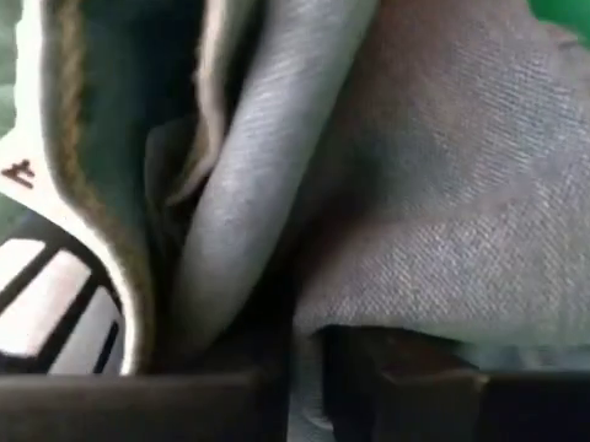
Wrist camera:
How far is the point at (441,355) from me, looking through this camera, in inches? About 2.5 in.
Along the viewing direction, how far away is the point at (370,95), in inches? About 3.5 in.
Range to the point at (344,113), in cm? About 9.0 cm.
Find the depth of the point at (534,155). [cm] About 8.4 cm.
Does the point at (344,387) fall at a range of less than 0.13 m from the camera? Yes.
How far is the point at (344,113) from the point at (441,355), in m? About 0.053 m.
